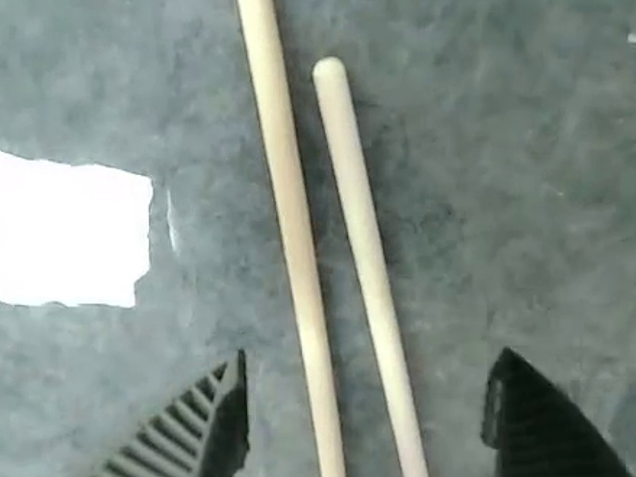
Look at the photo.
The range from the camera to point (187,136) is 13 cm.
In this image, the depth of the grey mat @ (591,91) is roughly 13 cm.
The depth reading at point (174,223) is 14 cm.
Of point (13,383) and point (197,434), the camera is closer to point (197,434).
